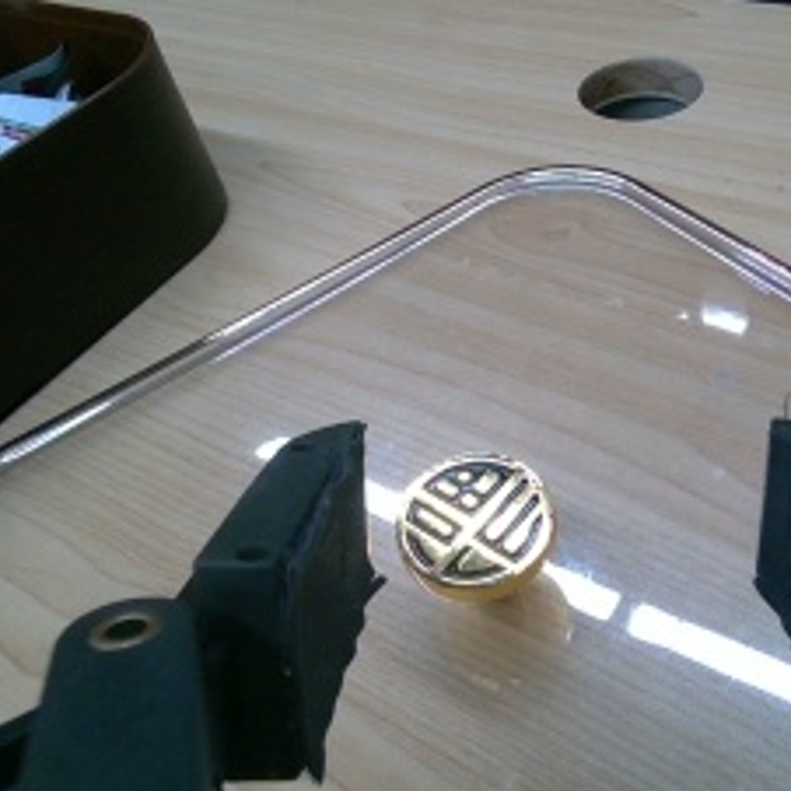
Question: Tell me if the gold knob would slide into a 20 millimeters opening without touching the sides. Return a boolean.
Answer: false

